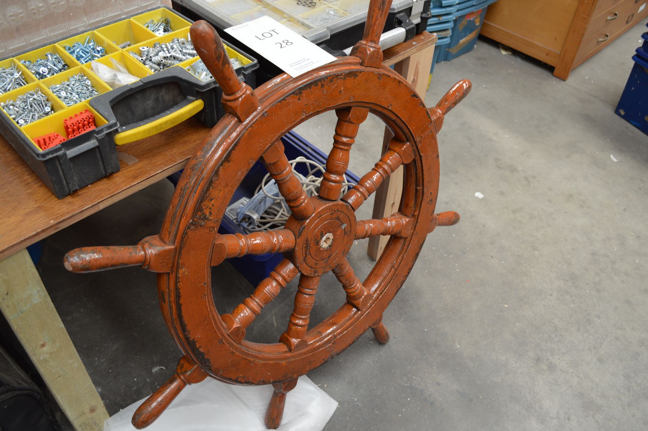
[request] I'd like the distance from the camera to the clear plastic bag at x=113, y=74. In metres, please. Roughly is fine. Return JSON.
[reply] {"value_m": 1.65}
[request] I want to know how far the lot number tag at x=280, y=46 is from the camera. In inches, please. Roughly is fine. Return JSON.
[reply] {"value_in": 61}
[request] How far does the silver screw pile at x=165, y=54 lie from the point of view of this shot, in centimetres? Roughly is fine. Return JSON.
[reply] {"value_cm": 172}
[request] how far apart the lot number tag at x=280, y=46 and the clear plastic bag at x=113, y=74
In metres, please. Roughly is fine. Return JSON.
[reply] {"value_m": 0.38}
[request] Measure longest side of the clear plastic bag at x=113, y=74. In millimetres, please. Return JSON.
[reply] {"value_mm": 102}
